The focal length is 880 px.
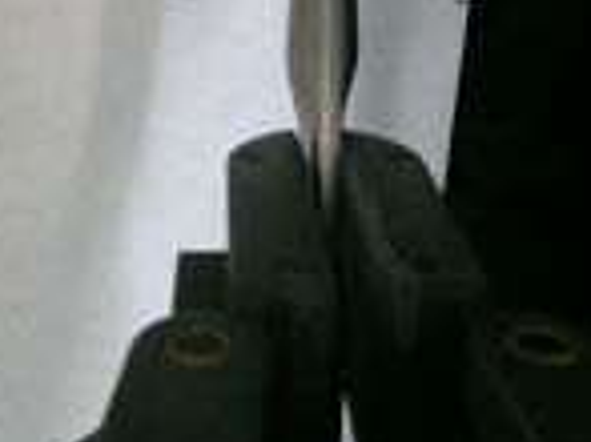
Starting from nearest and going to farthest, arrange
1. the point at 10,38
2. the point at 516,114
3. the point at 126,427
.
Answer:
the point at 126,427, the point at 10,38, the point at 516,114

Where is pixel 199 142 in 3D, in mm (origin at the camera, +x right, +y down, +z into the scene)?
(-18, -15, 164)

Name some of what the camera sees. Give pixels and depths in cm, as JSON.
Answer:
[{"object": "metal utensil", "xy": [319, 6], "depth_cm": 9.5}]

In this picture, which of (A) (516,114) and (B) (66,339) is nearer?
(B) (66,339)

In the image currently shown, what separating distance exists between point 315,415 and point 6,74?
107 mm

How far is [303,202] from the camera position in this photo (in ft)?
0.292

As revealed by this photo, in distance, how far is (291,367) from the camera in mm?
77

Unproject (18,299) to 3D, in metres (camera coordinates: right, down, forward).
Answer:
(-0.052, 0.014, 0.162)

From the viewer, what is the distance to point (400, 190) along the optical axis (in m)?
0.088

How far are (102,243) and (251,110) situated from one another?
0.038 m

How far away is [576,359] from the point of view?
2.74 inches

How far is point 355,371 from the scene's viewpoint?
86 mm

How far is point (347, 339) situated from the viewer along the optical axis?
0.287 feet

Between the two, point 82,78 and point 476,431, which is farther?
point 82,78

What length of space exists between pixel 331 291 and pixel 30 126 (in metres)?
0.101

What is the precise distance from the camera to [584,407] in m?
0.064

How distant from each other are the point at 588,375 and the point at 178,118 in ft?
0.360

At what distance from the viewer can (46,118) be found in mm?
161
